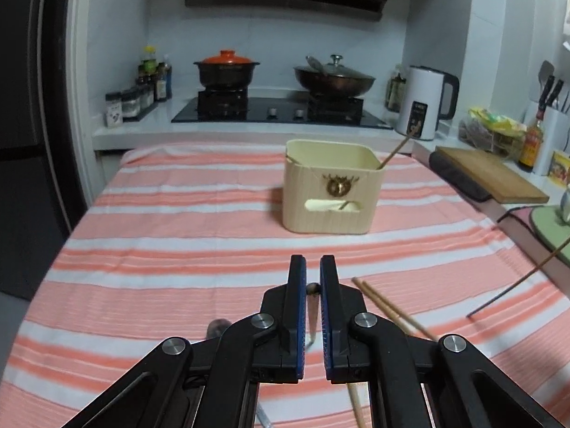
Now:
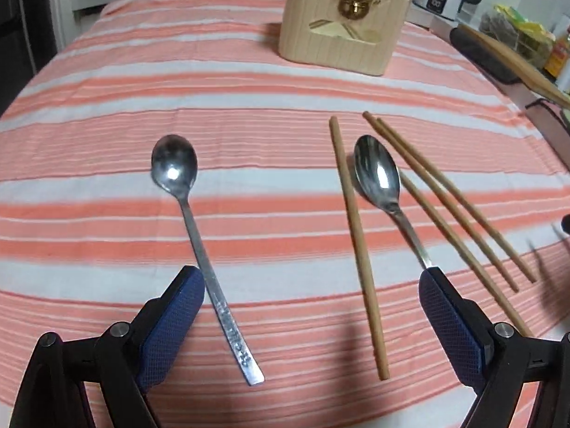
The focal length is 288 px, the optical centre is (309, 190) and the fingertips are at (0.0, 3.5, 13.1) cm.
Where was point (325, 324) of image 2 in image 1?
out of view
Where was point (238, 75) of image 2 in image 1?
[255, 252]
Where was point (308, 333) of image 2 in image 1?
out of view
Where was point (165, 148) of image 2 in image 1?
[217, 329]
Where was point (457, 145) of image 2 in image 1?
[433, 284]
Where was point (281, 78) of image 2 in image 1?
[289, 253]
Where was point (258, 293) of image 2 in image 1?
[289, 415]
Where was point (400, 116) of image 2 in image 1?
[383, 273]
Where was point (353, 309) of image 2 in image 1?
[349, 419]
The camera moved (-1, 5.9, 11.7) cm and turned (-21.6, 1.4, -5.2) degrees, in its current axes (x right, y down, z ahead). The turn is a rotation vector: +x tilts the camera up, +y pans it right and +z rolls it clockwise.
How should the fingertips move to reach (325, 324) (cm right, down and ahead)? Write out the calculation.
Same point in image 1: out of view, so can't triangulate
Depth ~ 15.4 cm
Right of the camera ~ 0.9 cm
Down from the camera ~ 7.8 cm
Offset = (right, down, depth) - fingertips = (0.9, 7.8, 15.4) - (0.0, 3.5, 13.1) = (0.9, 4.3, 2.3) cm
Between the fingers? no
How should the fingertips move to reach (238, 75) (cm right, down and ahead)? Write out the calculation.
Same point in image 1: (255, 252)
Lens distortion: too large to triangulate
Depth ~ 31.0 cm
Right of the camera ~ -8.3 cm
Down from the camera ~ -13.5 cm
Offset = (right, down, depth) - fingertips = (-8.3, -13.5, 31.0) - (0.0, 3.5, 13.1) = (-8.3, -17.0, 17.9) cm
Between the fingers? no
